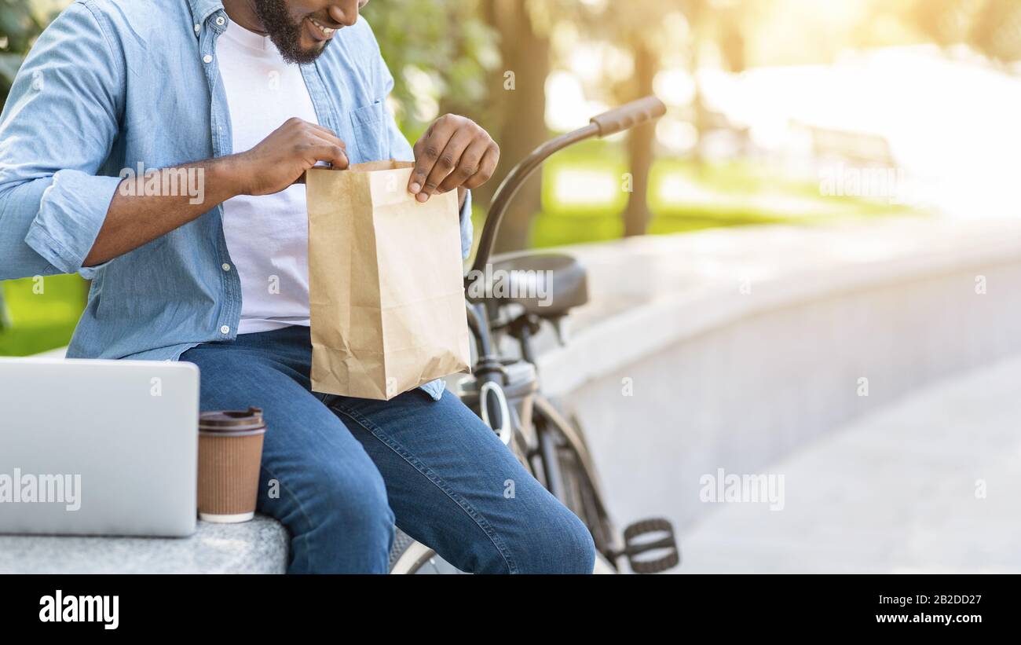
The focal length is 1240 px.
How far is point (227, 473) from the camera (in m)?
1.635
